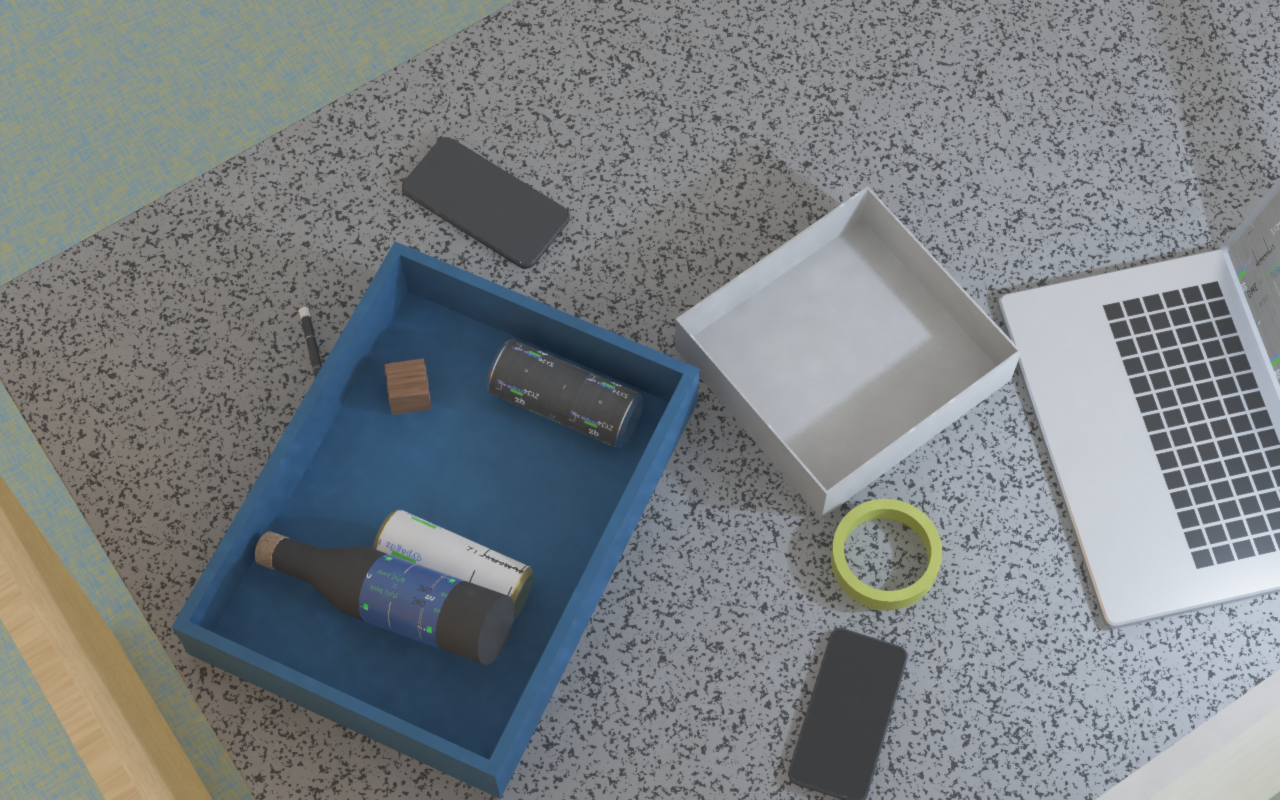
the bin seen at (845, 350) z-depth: 1.98 m.
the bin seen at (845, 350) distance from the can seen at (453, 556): 0.41 m.
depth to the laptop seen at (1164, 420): 1.94 m.
